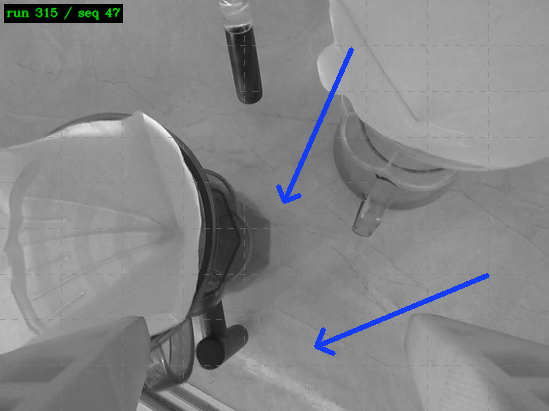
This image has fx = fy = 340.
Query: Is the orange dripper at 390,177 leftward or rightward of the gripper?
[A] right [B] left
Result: A
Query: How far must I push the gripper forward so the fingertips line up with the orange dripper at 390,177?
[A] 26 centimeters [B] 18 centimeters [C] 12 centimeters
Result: C
